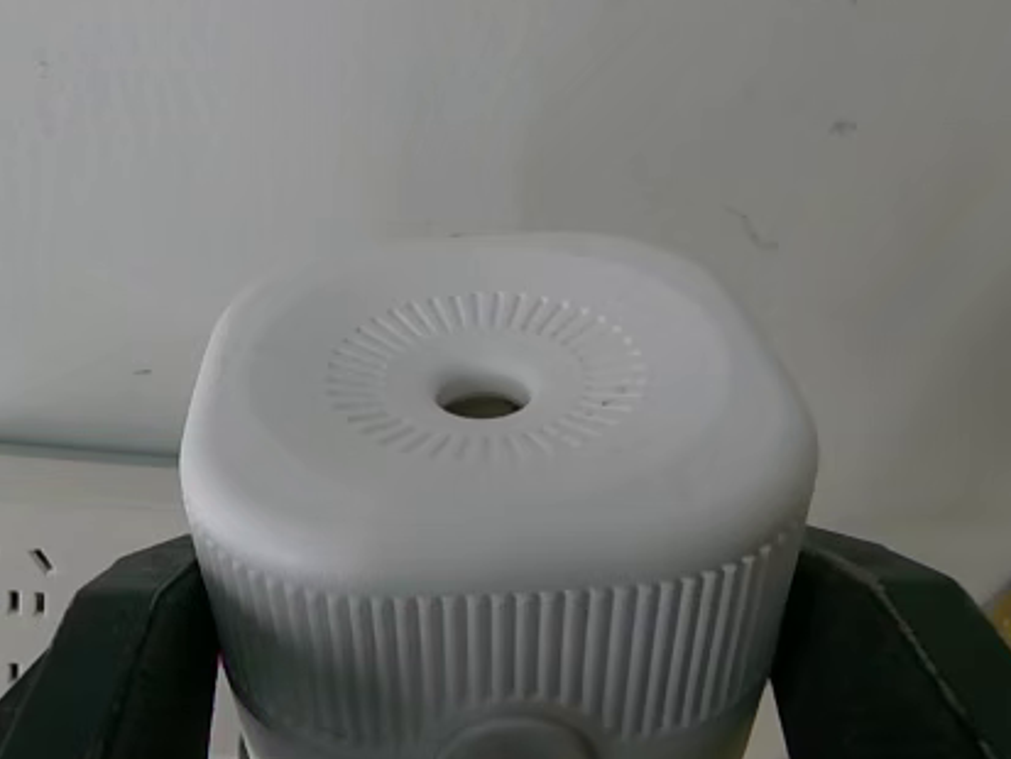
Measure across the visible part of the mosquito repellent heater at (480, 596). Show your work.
Real size ≈ 5.1 cm
Opposite edges: (227, 662), (803, 514)
Size in pixels = √((803 - 227)² + (662 - 514)²) = 595 px
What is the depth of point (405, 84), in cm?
19.1
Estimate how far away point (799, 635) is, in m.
0.089
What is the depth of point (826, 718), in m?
0.084
